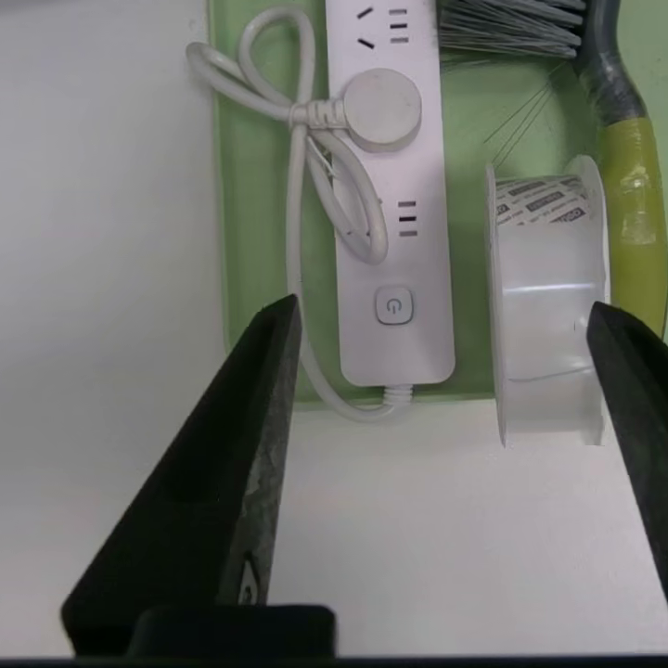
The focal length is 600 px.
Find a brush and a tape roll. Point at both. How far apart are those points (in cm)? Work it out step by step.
Brush: pixel (527, 29), depth ≈ 24.2 cm
Tape roll: pixel (547, 211), depth ≈ 19.3 cm
Difference in the image plane ≈ 8.5 cm
Depth difference = 24.2 - 19.3 = 4.9 cm
Total distance = sqrt(difference in the image plane^2 + depth difference^2) = sqrt(8.5^2 + 4.9^2) = 9.8 cm
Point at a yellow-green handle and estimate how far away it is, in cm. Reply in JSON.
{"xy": [630, 168], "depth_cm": 24.1}
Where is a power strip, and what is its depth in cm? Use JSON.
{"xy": [382, 33], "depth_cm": 25.5}
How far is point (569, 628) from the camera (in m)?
0.274
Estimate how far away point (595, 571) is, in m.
0.274
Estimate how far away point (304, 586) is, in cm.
28.8
